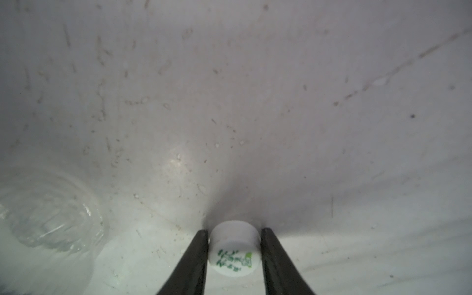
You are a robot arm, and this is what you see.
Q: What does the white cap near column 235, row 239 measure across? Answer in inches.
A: Roughly 1.1 in.
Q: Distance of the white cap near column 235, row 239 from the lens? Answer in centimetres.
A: Roughly 8.6 cm.
